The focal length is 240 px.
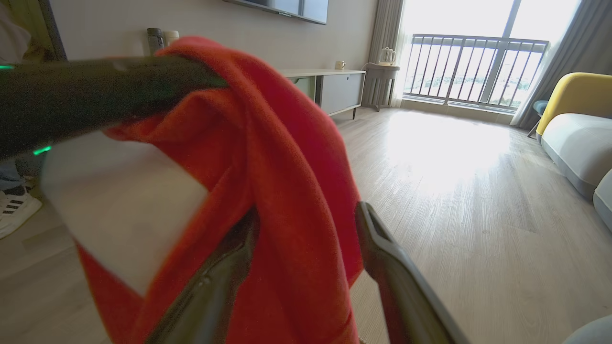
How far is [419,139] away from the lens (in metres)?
2.116

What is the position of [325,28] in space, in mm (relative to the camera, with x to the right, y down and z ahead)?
(203, -1405, 2316)

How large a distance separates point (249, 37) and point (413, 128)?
1790 mm

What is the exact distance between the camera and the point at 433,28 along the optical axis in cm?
317.7

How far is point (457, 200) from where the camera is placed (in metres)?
1.196

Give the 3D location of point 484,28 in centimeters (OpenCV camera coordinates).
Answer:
(228.6, -183.1, 293.9)

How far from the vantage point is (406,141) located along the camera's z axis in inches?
80.61

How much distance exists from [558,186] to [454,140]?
0.861 meters

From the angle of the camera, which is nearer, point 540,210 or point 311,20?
point 540,210

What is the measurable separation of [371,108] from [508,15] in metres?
1.960

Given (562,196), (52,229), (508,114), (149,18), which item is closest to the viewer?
(52,229)

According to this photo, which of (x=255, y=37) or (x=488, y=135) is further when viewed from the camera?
(x=488, y=135)

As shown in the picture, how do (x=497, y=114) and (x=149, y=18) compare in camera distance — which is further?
(x=497, y=114)

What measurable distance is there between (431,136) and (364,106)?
1337 mm

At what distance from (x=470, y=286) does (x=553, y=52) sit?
322.4 centimetres

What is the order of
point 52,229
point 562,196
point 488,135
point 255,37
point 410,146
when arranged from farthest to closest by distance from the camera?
point 488,135 → point 410,146 → point 255,37 → point 562,196 → point 52,229

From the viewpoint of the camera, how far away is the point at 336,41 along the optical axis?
254.5cm

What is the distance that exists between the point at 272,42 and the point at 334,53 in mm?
1002

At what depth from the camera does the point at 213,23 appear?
1.384 metres

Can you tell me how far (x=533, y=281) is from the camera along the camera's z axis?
0.750 m

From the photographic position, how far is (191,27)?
50.82 inches

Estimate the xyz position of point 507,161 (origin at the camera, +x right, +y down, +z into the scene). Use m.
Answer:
(1.505, -0.075, 1.731)

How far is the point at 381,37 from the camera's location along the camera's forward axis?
3.161 meters
